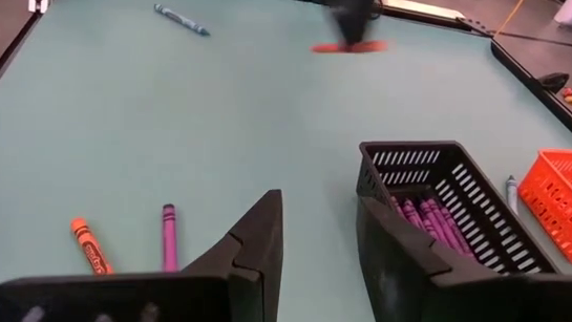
How far does the camera sit from point (103, 255)? A rough figure will do. 22 cm
I want to know how far point (17, 210) is from the camera. A rough figure will do. 23 cm
In terms of depth, which comes first from the camera: point (426, 71) or point (356, 126)? Point (356, 126)
